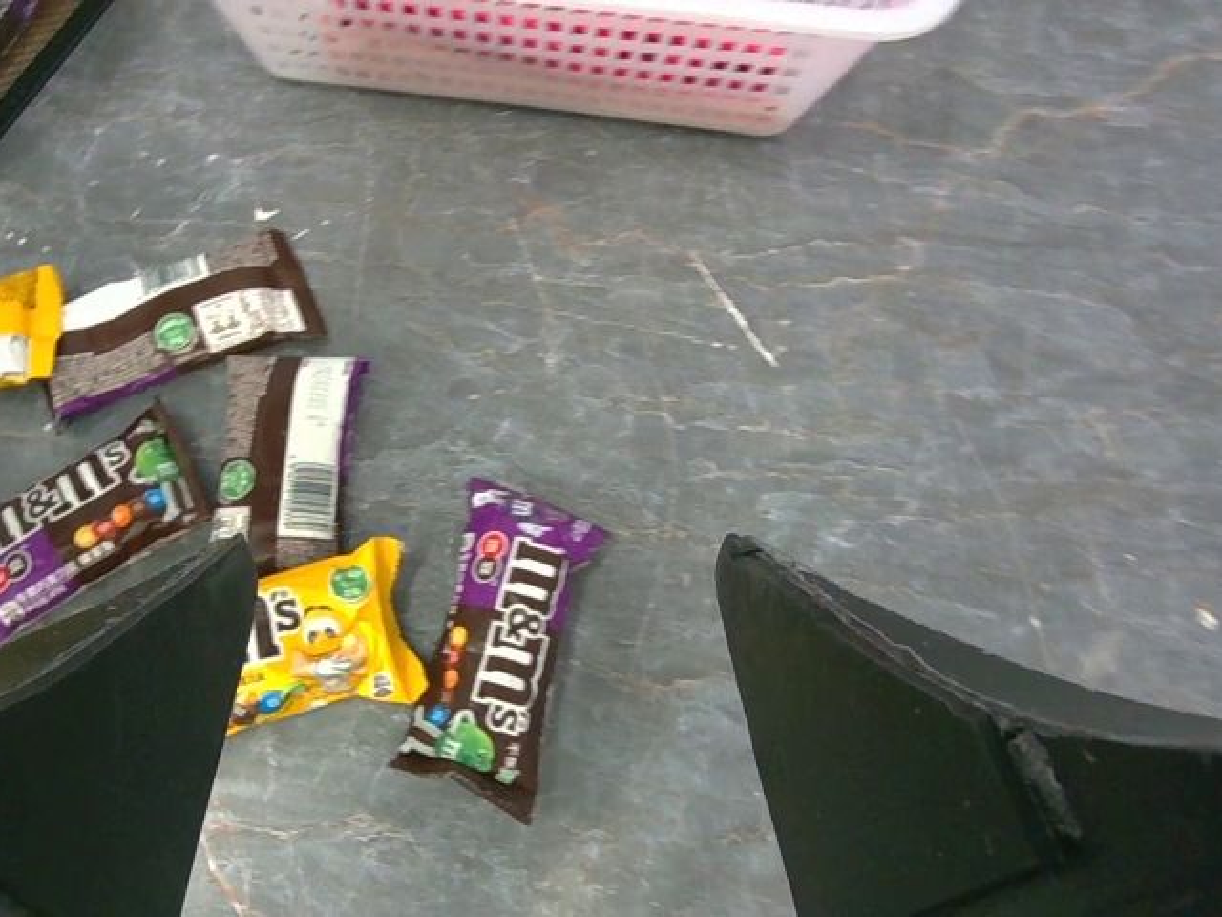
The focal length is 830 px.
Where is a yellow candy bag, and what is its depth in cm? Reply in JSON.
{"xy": [331, 654], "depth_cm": 30.6}
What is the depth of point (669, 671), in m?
0.327
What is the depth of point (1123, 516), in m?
0.350
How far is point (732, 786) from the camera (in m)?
0.312
